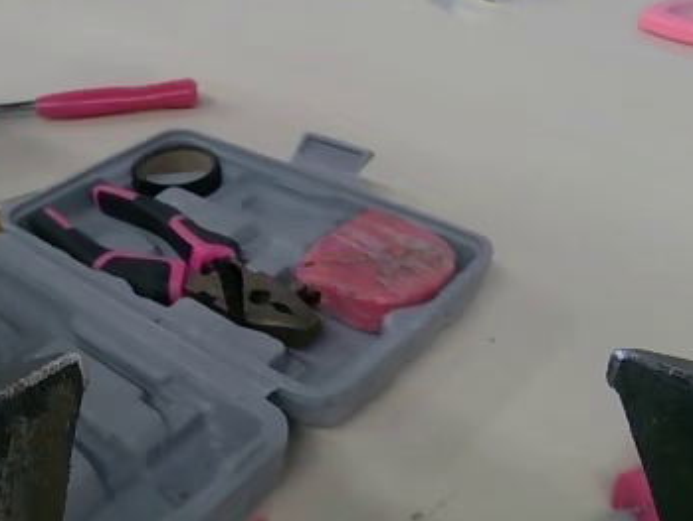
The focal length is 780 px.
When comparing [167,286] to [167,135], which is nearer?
[167,286]

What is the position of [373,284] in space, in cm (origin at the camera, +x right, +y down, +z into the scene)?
(0.9, 0.9, 29.7)

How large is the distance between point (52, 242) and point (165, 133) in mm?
102

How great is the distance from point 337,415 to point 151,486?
0.066 metres

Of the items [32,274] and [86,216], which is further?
[86,216]

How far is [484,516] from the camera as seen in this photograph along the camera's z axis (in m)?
0.240

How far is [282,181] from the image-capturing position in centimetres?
37.4

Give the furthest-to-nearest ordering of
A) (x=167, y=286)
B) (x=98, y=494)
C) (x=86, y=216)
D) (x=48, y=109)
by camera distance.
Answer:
(x=48, y=109) → (x=86, y=216) → (x=167, y=286) → (x=98, y=494)

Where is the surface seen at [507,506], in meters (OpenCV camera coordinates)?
(0.051, 0.078, 0.244)

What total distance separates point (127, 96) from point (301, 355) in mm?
267

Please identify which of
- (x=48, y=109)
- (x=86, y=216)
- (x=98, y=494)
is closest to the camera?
(x=98, y=494)

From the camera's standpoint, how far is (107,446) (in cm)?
23.7

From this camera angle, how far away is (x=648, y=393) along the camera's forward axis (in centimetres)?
9.7

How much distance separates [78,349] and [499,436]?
0.153m

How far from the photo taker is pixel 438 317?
0.964 ft

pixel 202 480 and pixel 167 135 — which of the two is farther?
pixel 167 135

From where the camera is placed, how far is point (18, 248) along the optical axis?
0.320 metres

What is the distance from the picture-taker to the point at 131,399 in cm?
25.2

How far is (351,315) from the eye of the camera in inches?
11.61

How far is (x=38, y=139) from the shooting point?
46.3 centimetres

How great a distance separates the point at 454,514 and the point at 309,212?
6.60 inches

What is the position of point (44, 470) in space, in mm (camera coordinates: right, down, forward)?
(-34, 24, 83)

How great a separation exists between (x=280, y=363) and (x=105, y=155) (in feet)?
0.763
